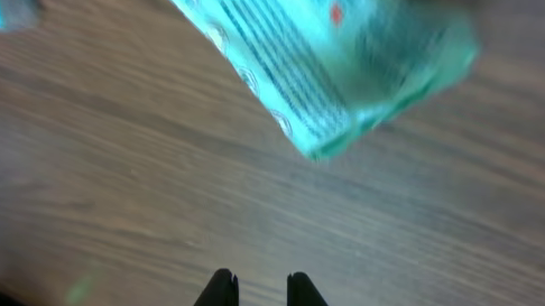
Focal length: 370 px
**Question:** Is the surface at (240,299) farther from the camera than the surface at (528,91), or is it the other way around?
**Answer:** The surface at (240,299).

**Question:** Work out how far the surface at (280,101) is from the camera's viewpoint.
**Answer:** 13.1 centimeters.

**Question:** What distance separates the surface at (119,142) from the surface at (528,91)?
**Answer:** 20.7 centimeters.

**Question:** Say which is more distant from the camera: the surface at (116,16) or the surface at (119,142).
**Answer:** The surface at (119,142).

**Question:** Along the viewing direction, how far away is the surface at (249,119)?
**Answer:** 17.9 centimeters.

**Question:** What's the camera depth reading for the surface at (107,210)?
**Answer:** 25.9 centimeters.

**Question:** How much is the distance from the surface at (249,119) to the surface at (280,101)?
**Answer:** 5.1 centimeters.

